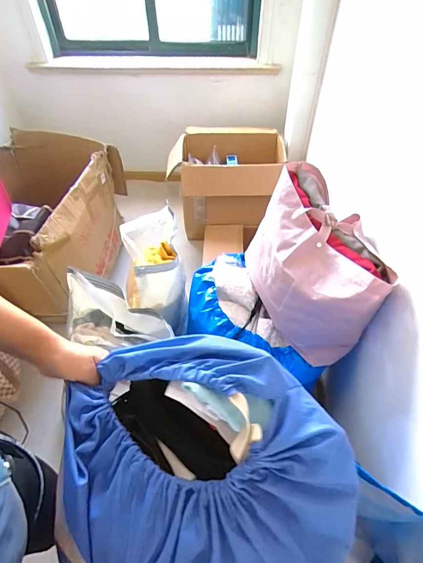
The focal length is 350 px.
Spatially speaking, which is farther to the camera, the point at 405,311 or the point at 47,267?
the point at 47,267

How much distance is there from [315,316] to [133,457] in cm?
59.5

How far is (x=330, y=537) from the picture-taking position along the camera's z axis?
1.151 feet

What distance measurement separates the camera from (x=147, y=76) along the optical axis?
87.05 inches

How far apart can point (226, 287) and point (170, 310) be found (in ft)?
0.64

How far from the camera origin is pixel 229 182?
1.68 metres

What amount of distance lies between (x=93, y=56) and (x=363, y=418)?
2.55m

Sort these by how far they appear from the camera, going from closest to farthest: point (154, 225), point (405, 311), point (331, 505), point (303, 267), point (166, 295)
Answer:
point (331, 505) → point (405, 311) → point (303, 267) → point (166, 295) → point (154, 225)

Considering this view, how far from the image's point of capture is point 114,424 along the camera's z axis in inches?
17.11

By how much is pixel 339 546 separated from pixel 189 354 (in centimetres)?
24.4

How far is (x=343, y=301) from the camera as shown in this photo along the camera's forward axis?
79.5 cm

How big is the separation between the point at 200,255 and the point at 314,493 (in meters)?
1.75

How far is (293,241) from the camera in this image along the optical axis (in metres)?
0.90

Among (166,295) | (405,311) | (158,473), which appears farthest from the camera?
(166,295)

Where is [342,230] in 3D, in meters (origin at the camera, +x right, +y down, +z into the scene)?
(0.345, -0.134, 0.920)

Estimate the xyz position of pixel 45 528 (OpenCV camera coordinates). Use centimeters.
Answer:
(-30.1, 44.9, 63.6)

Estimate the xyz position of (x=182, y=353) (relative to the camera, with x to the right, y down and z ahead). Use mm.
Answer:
(-34, 86, 420)

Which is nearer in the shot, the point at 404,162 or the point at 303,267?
the point at 303,267

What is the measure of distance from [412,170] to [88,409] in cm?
187.9

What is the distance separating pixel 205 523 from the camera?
35.7 centimetres

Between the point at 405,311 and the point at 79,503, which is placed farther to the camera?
the point at 405,311

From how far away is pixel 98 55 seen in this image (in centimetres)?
223.8

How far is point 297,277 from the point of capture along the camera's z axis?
2.878ft
